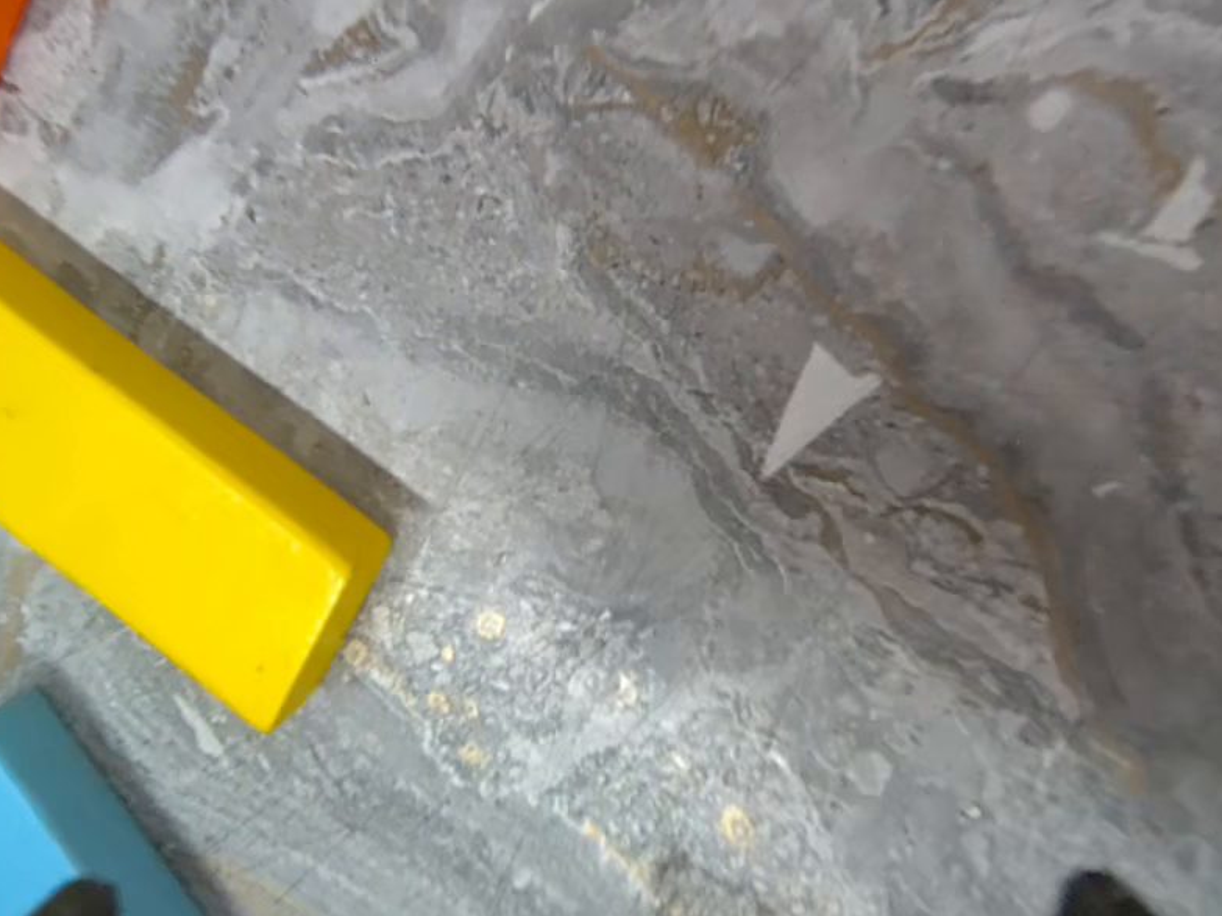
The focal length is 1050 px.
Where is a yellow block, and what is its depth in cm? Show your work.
Location: (56, 425)
Edges: (26, 545), (164, 369)
Size in the image = √((164 − 26)² + (545 − 369)²) = 224 px
True size ≈ 3.2 cm
Depth = focal length × true size / size in the image = 1050 × 3.2 / 224 = 15.0 cm
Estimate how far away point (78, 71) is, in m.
0.165
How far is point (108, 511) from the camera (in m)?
0.154
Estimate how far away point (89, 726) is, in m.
0.178
